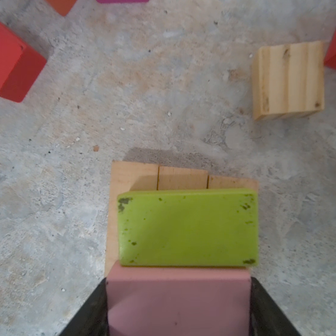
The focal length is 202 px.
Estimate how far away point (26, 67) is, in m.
0.11
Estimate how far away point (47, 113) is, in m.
0.12
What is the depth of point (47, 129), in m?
0.12
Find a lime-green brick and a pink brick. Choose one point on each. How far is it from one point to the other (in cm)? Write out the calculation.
Lime-green brick: at (187, 228), depth ≈ 8.7 cm
Pink brick: at (178, 311), depth ≈ 8.6 cm
Difference across the image ≈ 3.3 cm
Depth difference = 8.7 - 8.6 = 0.1 cm
Straight-line distance = sqrt(difference across the image^2 + depth difference^2) = sqrt(3.3^2 + 0.1^2) = 3.3 cm
